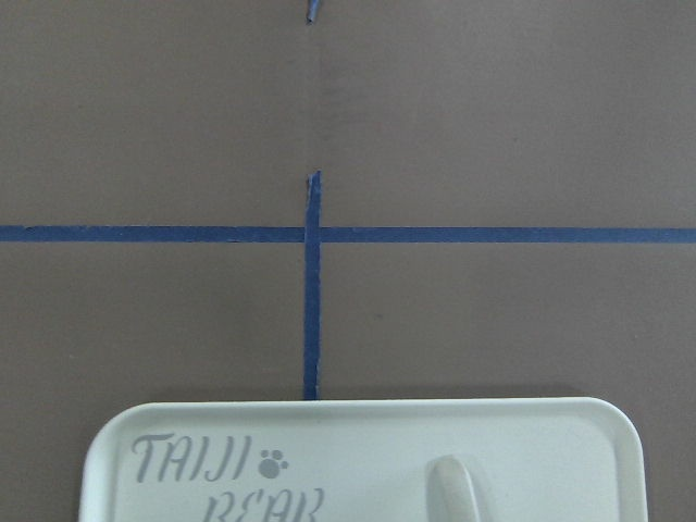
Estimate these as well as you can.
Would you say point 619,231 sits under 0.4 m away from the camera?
Yes.
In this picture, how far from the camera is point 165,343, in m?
About 0.289 m.
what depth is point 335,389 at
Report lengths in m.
About 0.294 m.
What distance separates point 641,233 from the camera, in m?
About 0.333 m.
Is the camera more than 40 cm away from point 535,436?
No.
